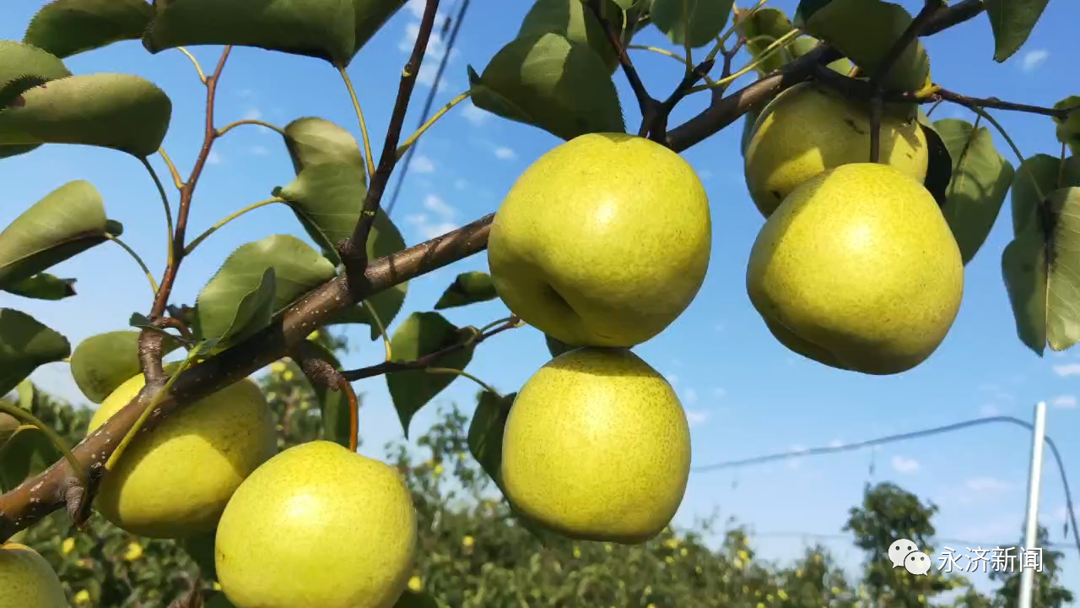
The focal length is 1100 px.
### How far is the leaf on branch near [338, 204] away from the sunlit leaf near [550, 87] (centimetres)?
12.0 centimetres

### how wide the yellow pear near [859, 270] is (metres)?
0.077 metres

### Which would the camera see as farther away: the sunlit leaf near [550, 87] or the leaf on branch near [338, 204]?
the leaf on branch

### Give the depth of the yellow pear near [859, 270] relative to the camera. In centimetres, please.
39.3 centimetres

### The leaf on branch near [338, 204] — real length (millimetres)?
101 millimetres

